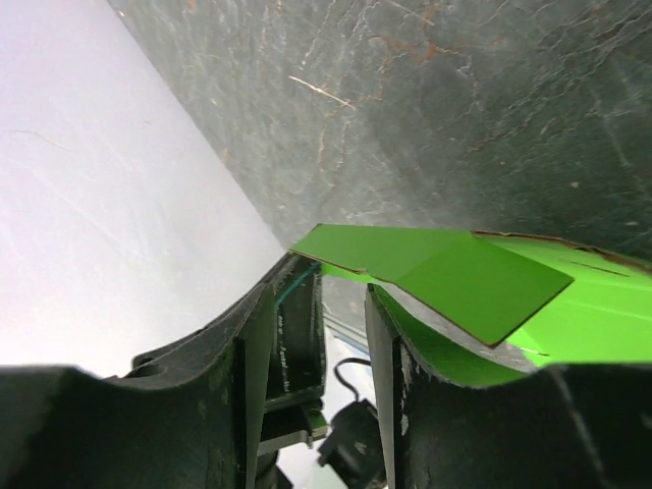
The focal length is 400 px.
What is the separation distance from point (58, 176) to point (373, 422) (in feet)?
1.849

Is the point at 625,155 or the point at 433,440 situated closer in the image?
the point at 433,440

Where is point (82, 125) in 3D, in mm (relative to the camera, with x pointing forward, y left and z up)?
(599, 368, 181)

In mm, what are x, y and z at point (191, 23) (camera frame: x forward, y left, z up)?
(372, 125, 208)

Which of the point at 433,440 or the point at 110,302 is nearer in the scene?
the point at 433,440

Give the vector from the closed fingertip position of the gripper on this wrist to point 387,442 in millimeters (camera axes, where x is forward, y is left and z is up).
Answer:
(-43, -19, -35)

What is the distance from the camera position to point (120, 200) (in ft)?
2.056

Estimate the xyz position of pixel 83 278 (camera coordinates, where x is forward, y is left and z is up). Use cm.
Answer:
(61.3, 37.4, -5.2)

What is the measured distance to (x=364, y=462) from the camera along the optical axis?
0.420 metres

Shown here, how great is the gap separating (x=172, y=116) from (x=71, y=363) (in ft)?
1.379

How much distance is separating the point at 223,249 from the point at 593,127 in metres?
0.618

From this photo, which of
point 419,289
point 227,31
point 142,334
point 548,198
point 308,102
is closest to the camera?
point 419,289

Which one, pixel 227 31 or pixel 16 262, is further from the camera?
pixel 16 262

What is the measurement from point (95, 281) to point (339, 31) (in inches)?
22.45

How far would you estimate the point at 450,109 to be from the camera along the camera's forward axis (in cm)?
19.5

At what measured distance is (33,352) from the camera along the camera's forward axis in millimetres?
590

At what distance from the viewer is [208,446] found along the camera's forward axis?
0.066m

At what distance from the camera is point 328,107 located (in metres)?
0.281

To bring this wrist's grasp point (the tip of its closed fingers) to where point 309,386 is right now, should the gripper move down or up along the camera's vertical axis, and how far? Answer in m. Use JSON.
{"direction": "down", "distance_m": 0.061}

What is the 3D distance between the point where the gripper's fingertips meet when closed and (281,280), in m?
0.059

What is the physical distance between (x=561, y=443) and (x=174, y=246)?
0.685 m

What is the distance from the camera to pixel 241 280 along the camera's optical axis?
71.4cm

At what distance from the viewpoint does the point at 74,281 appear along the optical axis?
1.996 feet

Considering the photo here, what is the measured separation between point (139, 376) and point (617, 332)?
8.18 inches

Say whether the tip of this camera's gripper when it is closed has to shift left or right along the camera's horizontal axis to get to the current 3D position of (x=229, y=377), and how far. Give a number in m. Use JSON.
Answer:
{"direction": "left", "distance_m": 0.017}

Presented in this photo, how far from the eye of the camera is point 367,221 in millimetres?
349

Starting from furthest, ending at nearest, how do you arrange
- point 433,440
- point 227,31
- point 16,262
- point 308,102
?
1. point 16,262
2. point 227,31
3. point 308,102
4. point 433,440
